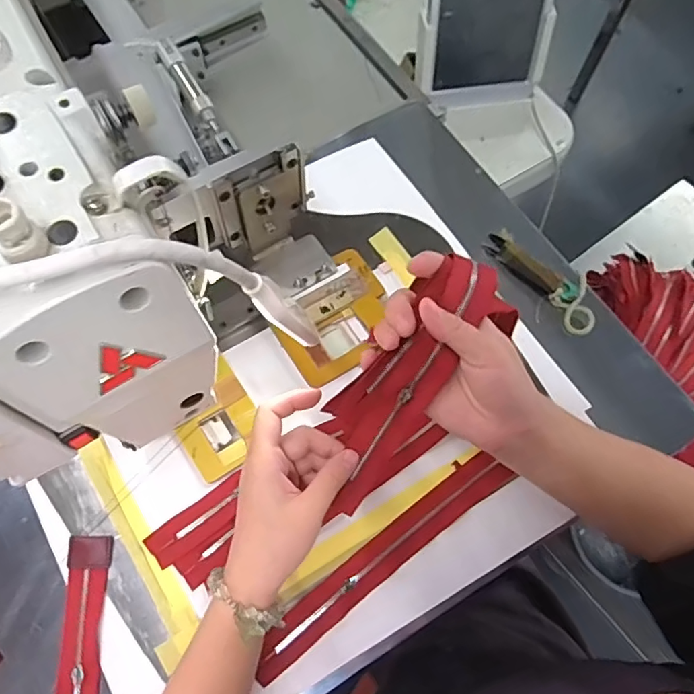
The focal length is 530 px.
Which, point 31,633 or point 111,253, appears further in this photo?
point 31,633

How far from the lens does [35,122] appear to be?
0.847 feet

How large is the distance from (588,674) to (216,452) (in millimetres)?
324

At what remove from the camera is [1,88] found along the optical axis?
26.7 centimetres

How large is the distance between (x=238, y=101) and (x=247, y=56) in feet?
0.152

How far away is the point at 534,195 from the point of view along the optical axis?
801 millimetres

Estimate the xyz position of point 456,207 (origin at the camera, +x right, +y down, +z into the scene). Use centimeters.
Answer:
(11.3, -14.1, 58.1)

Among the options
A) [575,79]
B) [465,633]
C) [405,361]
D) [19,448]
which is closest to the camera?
[19,448]

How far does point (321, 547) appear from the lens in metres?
0.420

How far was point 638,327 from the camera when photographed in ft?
2.418

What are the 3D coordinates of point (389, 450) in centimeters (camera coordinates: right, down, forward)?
(2.9, 7.4, 36.3)

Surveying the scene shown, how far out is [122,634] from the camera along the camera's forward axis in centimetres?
38.4

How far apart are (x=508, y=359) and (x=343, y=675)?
0.275 meters

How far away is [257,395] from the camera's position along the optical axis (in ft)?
1.543

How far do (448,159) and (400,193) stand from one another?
0.062 metres

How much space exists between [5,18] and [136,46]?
0.752 feet

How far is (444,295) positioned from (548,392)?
0.211 metres

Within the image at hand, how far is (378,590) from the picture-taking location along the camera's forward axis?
0.423 metres

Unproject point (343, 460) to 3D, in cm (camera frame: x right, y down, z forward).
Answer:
(-0.2, 7.8, 34.7)

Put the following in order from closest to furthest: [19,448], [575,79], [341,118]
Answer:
[19,448], [341,118], [575,79]

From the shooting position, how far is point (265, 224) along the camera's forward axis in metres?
0.502

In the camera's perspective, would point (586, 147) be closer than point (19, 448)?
No

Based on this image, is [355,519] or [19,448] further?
[355,519]
